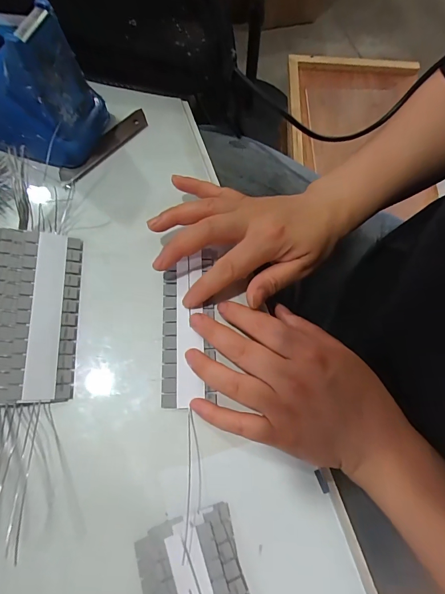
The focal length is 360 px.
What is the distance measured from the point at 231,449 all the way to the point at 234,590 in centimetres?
8.0

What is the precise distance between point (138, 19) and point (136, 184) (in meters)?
0.181

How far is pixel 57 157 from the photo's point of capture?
308 millimetres

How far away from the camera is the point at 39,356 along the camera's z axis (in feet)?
0.835

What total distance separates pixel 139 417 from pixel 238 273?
0.414 feet

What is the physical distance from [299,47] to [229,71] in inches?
58.28

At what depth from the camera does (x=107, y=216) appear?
307 millimetres

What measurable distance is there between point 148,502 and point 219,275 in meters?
0.163

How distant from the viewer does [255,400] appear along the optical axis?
9.17 inches

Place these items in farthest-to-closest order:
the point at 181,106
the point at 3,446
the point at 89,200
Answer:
the point at 181,106 → the point at 89,200 → the point at 3,446

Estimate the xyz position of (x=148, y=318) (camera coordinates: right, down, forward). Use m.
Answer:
(-0.057, 0.017, 0.278)

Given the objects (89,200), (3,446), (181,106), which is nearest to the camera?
(3,446)

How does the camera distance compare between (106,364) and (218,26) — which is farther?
(218,26)

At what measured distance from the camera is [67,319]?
0.272 m

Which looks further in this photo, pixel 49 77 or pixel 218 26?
pixel 218 26

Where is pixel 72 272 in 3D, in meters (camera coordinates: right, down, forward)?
(-0.119, -0.019, 0.285)

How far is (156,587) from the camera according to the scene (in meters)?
0.217

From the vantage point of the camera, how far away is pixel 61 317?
270 millimetres

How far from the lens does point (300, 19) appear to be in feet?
4.995

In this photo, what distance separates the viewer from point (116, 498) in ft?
0.792

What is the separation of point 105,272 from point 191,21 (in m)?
0.246

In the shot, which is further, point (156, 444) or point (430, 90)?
point (430, 90)

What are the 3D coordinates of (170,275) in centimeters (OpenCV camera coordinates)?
(-4.2, -1.8, 28.9)
